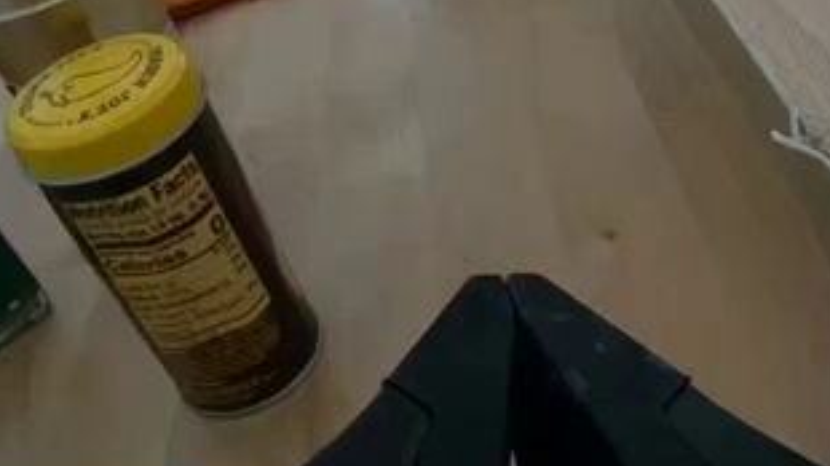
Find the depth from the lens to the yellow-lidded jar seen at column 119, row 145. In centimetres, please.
20.7cm.
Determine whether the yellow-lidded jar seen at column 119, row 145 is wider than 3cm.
Yep.
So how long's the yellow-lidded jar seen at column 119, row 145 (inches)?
4.6in.
